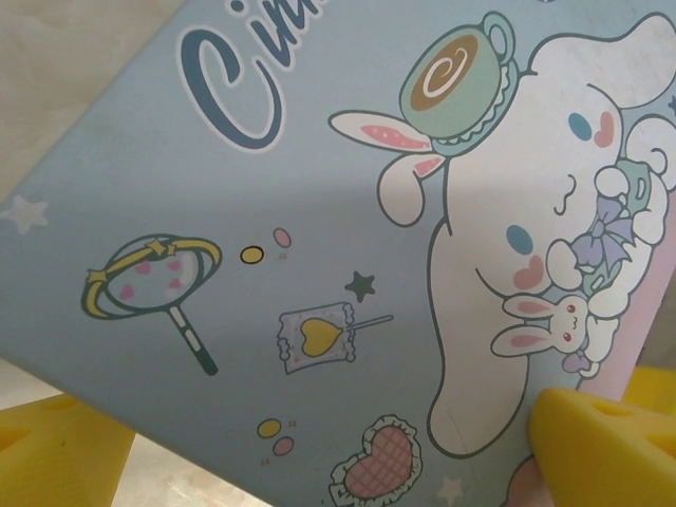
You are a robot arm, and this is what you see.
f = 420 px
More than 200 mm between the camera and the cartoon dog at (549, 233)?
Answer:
no
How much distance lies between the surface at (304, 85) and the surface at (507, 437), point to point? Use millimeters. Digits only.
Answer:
86
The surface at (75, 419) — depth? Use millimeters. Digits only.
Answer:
74
